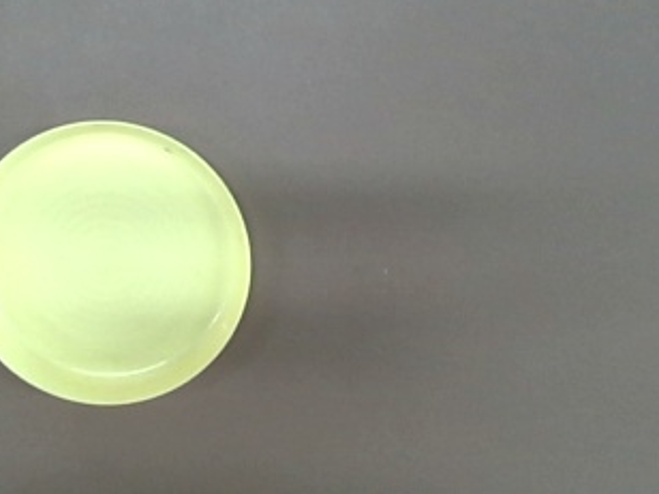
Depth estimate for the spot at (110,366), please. 53.8 cm
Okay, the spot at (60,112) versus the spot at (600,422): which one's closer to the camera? the spot at (60,112)
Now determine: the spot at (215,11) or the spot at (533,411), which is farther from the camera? the spot at (533,411)
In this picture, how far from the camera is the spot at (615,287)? 58.2 cm
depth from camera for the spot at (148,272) 53.0 cm
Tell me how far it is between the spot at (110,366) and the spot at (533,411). 28.7 cm
